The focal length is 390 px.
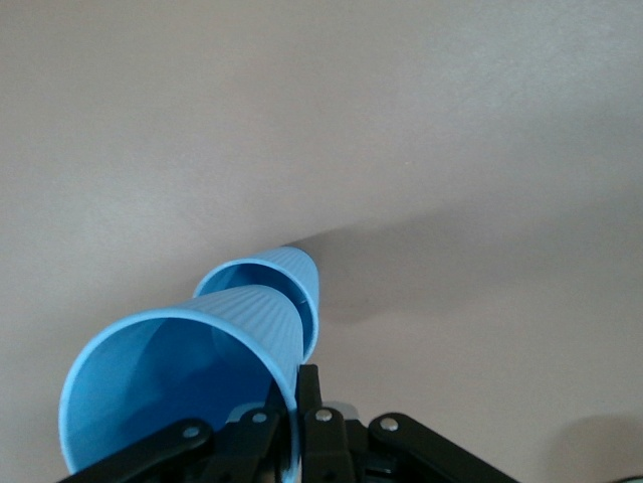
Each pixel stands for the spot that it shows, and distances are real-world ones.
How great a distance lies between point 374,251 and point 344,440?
237mm

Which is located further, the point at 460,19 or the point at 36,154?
the point at 36,154

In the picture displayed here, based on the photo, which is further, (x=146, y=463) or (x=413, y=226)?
(x=413, y=226)

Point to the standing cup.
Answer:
[290,277]

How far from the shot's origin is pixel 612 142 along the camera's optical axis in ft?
0.961

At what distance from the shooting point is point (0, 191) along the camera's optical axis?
1.191ft

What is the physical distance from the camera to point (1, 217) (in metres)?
0.369

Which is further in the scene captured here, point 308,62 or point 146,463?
point 308,62

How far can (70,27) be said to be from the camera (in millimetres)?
323

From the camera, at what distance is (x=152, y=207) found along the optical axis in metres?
0.348

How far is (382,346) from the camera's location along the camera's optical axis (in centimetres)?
35.0

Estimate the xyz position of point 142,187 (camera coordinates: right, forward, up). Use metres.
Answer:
(-0.162, 0.345, 0.049)

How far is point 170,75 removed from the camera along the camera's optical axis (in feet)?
1.055

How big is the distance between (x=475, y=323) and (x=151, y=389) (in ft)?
0.868

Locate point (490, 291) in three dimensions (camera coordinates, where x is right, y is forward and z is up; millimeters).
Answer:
(141, 328, -41)

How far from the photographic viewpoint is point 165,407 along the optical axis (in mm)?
175

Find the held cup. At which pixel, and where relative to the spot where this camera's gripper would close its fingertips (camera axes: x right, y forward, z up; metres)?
(190, 383), offset (-0.056, 0.030, -0.011)

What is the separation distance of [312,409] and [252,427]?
0.019 metres

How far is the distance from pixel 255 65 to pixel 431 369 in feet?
0.986
